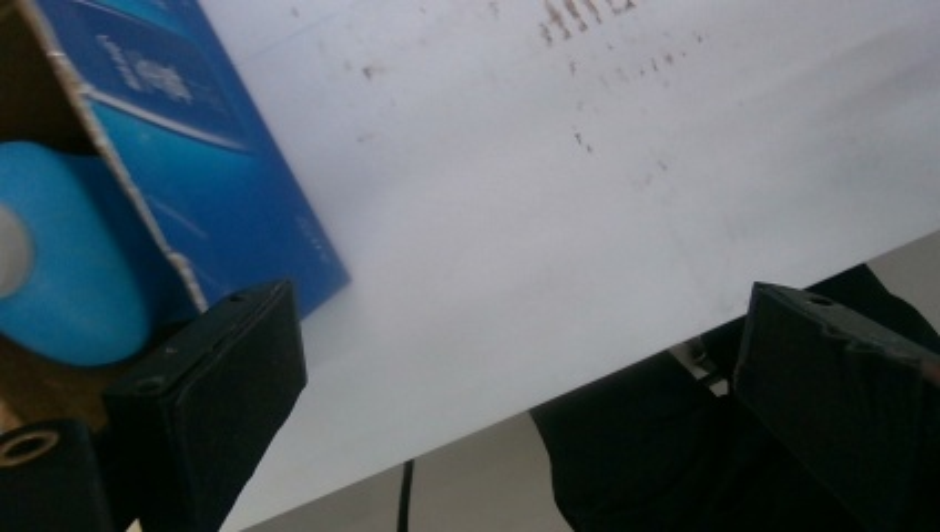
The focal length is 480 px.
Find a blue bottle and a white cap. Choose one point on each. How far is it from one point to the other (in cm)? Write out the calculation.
Blue bottle: at (92, 289), depth ≈ 16.5 cm
White cap: at (18, 251), depth ≈ 14.9 cm
Gap in the image plane ≈ 1.6 cm
Depth gap = 16.5 − 14.9 = 1.6 cm
Straight-line distance = √(gap in the image plane² + depth gap²) = √(1.6² + 1.6²) = 2.3 cm
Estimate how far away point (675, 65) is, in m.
0.312
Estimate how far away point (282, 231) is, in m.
0.267
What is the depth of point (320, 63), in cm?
31.0
